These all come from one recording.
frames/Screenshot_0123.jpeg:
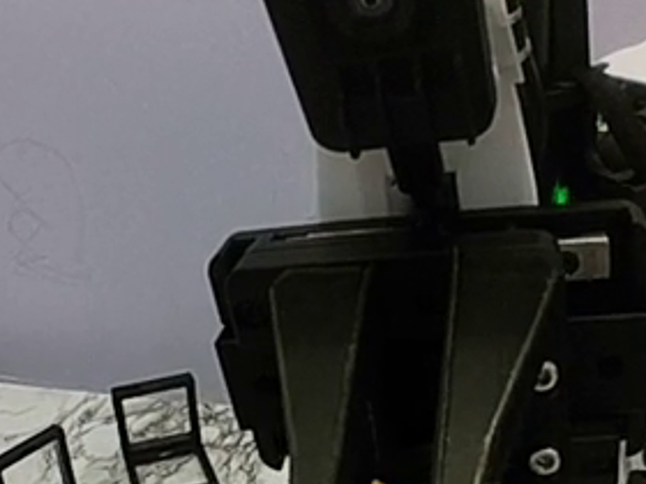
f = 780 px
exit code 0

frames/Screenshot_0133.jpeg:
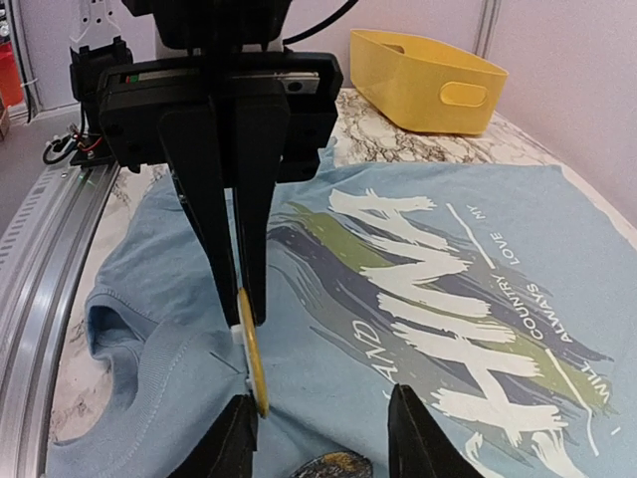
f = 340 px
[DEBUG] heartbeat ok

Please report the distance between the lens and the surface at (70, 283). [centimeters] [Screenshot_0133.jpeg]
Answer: 24 cm.
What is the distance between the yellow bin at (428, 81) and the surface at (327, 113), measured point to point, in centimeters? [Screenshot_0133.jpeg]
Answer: 36 cm.
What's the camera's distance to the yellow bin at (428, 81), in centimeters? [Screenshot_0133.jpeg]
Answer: 42 cm.
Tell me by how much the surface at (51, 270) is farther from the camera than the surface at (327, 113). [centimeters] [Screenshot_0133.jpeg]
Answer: 10 cm.
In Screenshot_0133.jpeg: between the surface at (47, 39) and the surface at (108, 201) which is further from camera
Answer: The surface at (47, 39).
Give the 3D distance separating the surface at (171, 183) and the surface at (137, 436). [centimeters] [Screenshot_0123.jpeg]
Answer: 24 cm.
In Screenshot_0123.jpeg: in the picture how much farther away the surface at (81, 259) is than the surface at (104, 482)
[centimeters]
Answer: 16 cm.
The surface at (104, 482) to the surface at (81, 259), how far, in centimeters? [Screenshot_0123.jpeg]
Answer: 25 cm.
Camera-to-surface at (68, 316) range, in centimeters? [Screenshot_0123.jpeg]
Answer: 81 cm.
